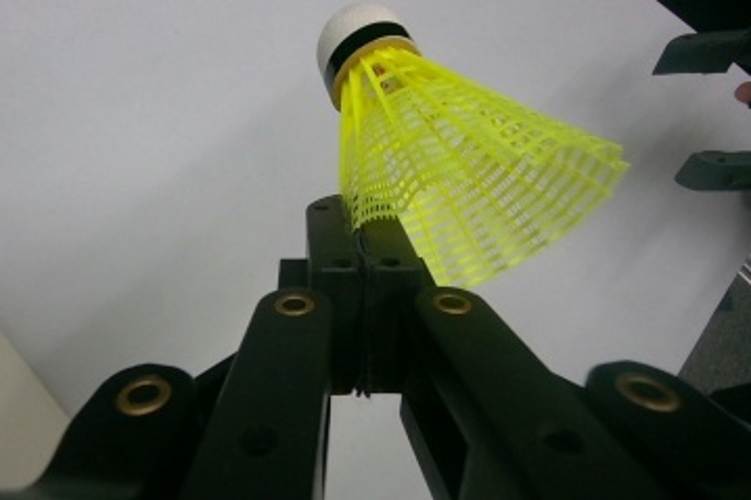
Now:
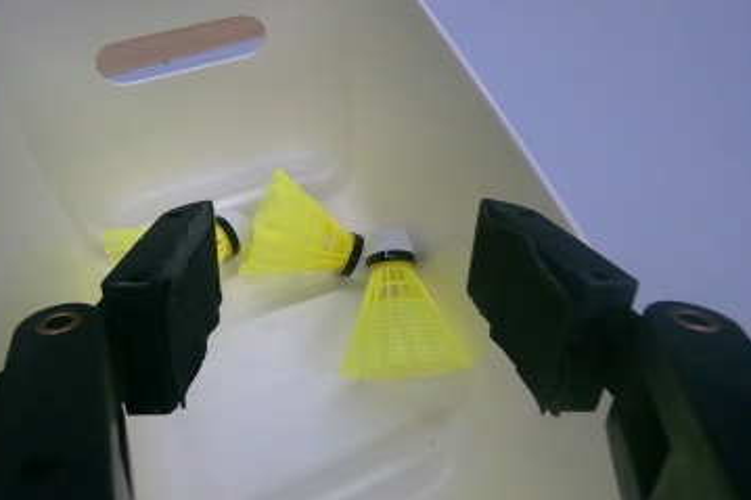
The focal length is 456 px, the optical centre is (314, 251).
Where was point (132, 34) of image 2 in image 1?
out of view
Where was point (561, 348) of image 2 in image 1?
on the gripper
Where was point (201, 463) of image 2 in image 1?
out of view
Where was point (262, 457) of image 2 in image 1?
out of view
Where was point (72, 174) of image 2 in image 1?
out of view
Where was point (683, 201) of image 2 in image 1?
hidden
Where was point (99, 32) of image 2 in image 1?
out of view
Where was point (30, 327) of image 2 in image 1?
on the gripper
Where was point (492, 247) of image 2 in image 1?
on the gripper
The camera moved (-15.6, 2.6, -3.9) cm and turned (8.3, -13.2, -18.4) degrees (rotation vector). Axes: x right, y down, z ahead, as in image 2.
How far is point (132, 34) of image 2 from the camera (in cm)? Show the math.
In image 1: out of view, so can't triangulate
Estimated depth ≈ 20.5 cm
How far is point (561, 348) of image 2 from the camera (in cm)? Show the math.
In image 1: it moves with the camera, so can't triangulate
Estimated depth ≈ 7.6 cm
